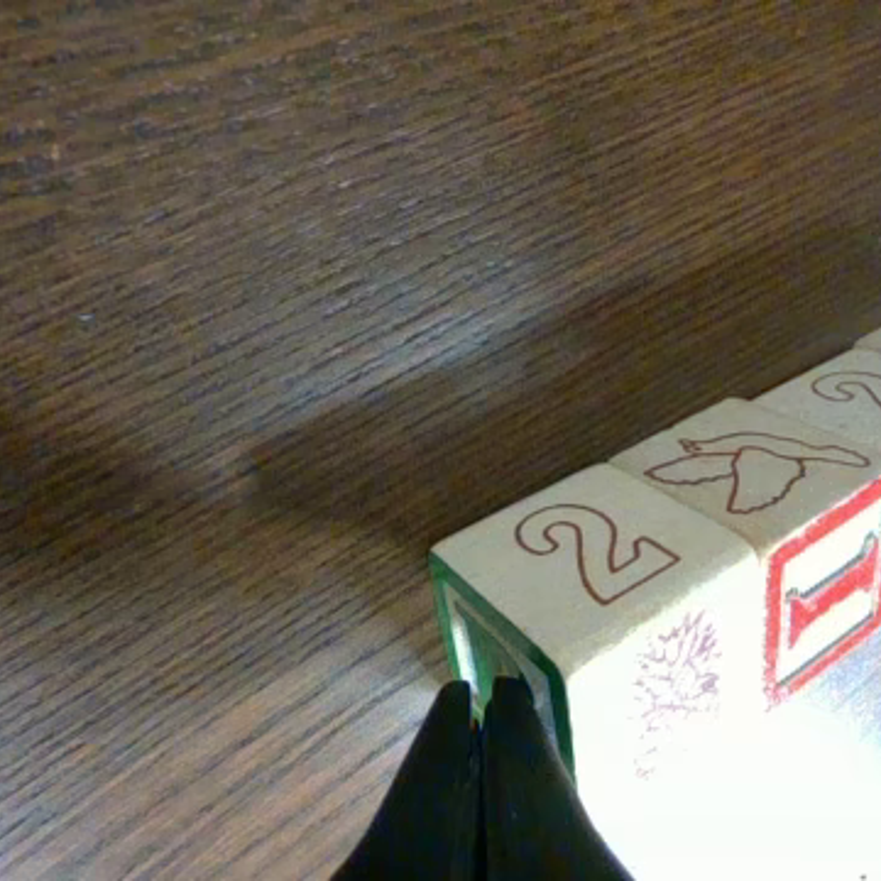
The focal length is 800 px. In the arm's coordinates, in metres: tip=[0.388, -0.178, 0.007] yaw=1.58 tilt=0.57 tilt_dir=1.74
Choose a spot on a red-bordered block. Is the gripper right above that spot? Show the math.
Red-bordered block: at (825, 595)
Going straight down, the gripper lands at: (409, 642)
Offset right in the image ≈ 0.048 m
Offset up in the image ≈ 0.008 m
Image right, in the arm's axes = (cos(yaw), sin(yaw)) = (cos(1.58), sin(1.58)) = (-0.009, 1.000)
Image up, in the arm's axes = (-sin(yaw), cos(yaw)) = (-1.000, -0.009)
Move = offset right × image right + offset up × image up = 0.048 × (-0.009, 1.000) + 0.008 × (-1.000, -0.009) = (-0.008, 0.048) m
New position = tip + move = (0.388, -0.178) + (-0.008, 0.048) = (0.380, -0.130) m
Distance to move = √((-0.008)² + 0.048²) = 0.049 m
Lined up (within 0.02 m)? 0.049 ≥ 0.02, so no
